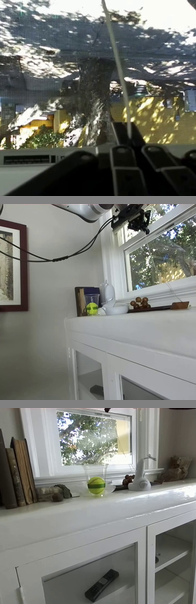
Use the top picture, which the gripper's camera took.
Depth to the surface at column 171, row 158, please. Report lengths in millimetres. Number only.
124
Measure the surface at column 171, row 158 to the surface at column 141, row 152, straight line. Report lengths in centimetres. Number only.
1.4
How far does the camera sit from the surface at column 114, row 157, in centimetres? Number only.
12.3
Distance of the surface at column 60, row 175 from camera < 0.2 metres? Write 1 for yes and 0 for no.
1
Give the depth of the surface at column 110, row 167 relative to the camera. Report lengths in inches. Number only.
4.7
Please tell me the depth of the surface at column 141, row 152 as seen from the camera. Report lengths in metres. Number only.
0.129
